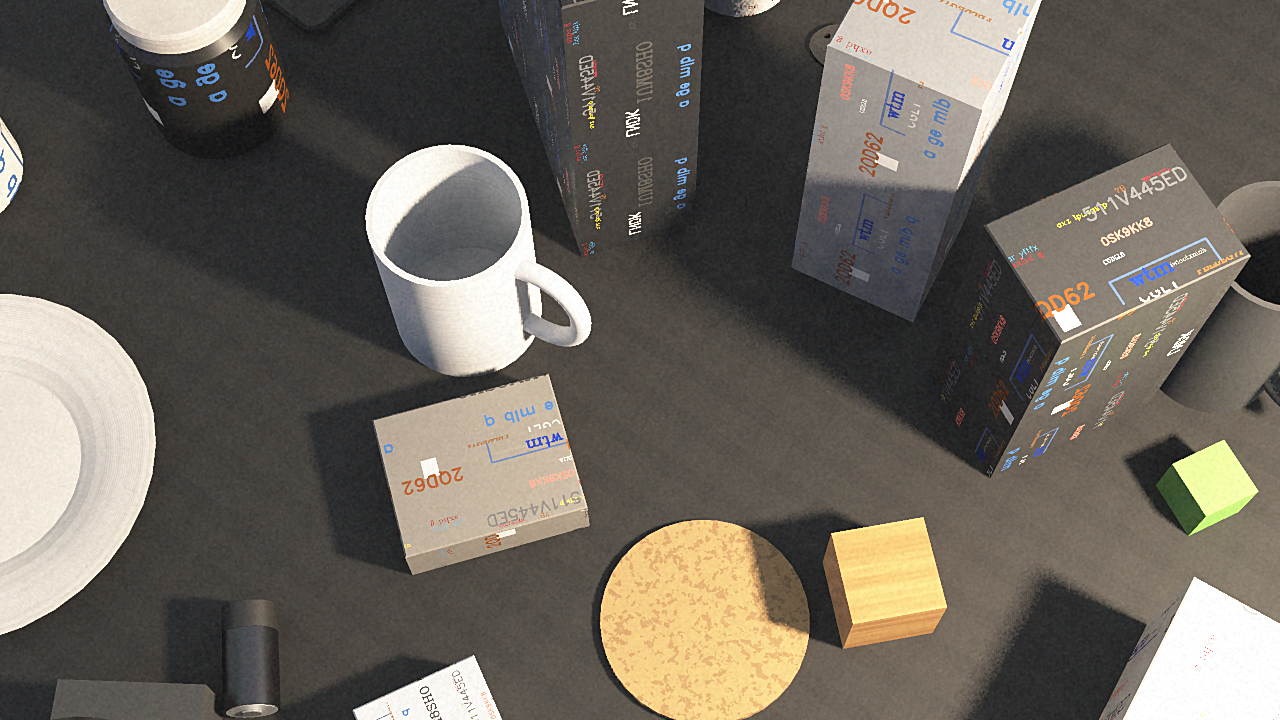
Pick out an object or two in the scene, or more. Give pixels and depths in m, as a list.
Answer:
- block [1206, 487]: 0.793 m

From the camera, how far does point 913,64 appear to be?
0.689 m

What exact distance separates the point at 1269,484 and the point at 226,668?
51.2cm

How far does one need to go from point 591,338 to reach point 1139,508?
28.6 centimetres

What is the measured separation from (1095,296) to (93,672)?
49.1 centimetres

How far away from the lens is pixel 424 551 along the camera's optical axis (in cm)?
78.4

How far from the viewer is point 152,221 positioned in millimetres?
891

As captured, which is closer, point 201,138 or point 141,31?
point 141,31

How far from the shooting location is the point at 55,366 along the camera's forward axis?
846 millimetres

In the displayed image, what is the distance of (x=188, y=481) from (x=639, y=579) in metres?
0.231

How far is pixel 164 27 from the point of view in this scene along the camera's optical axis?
807 millimetres

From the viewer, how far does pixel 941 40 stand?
0.694 metres

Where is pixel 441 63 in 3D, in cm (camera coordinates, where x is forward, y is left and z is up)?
(93.1, 11.1, 16.6)

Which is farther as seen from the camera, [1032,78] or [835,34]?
[1032,78]

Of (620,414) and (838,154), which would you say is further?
(620,414)

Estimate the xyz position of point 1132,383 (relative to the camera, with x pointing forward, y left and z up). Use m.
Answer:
(0.793, -0.234, -0.011)

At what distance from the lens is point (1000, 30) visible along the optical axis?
69.6cm

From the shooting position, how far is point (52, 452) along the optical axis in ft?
2.729
